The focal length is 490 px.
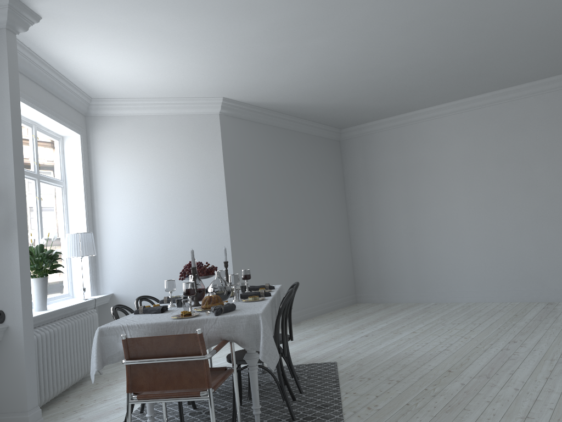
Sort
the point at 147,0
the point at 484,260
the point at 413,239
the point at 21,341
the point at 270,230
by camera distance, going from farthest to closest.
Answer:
the point at 413,239, the point at 484,260, the point at 270,230, the point at 147,0, the point at 21,341

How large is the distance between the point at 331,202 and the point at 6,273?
615 centimetres

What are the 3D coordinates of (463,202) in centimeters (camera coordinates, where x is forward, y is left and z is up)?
(816, -306, 14)

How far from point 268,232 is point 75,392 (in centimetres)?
350

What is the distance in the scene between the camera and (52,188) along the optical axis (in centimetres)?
583

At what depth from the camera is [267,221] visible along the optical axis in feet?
24.4

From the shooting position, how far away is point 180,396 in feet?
8.79

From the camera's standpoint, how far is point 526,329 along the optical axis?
5.63m

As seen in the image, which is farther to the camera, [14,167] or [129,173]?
[129,173]

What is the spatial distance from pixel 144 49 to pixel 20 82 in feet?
4.04

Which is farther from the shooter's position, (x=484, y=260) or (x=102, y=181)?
(x=484, y=260)

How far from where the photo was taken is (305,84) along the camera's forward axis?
6535 millimetres

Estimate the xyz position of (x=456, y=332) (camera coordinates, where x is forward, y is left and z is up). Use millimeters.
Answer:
(5874, -2123, -1460)

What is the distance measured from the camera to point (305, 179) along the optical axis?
27.6 ft

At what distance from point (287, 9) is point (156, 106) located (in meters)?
2.80

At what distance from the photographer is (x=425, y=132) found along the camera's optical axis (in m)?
8.54

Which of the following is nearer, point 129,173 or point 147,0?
point 147,0

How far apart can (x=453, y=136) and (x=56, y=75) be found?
20.1ft

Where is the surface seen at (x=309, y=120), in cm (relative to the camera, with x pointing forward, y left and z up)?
(843, -49, 157)

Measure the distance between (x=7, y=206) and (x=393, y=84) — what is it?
203 inches

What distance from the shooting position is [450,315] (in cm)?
707

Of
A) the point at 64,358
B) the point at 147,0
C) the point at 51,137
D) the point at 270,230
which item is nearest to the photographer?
the point at 147,0

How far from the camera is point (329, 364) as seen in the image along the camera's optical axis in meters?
4.89
